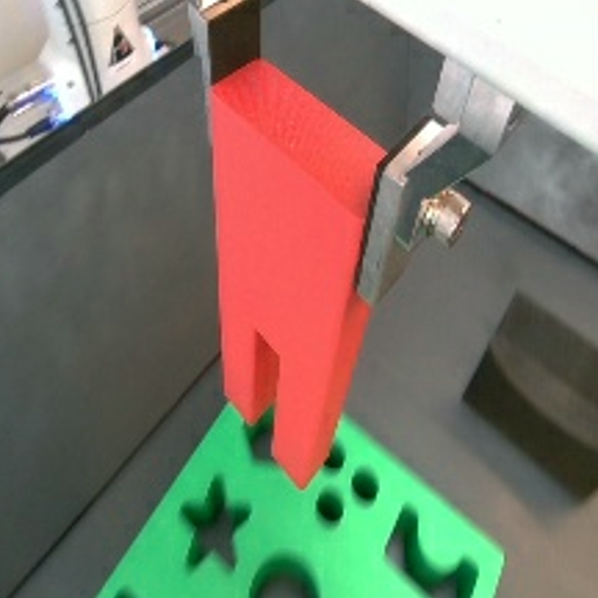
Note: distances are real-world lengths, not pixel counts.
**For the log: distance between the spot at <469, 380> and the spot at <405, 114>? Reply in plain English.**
That's roughly 12.2 in.

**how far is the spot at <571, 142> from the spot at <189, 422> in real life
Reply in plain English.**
Roughly 20.0 in.

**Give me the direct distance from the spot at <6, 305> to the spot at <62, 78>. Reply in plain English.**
Around 11.5 in.

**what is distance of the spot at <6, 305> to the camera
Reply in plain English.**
The depth is 13.5 in.

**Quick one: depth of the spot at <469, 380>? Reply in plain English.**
Estimated at 18.1 in.

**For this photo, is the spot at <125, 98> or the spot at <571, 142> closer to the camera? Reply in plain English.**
The spot at <125, 98> sits closer.

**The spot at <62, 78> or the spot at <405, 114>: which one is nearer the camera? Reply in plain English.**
The spot at <62, 78> is closer.

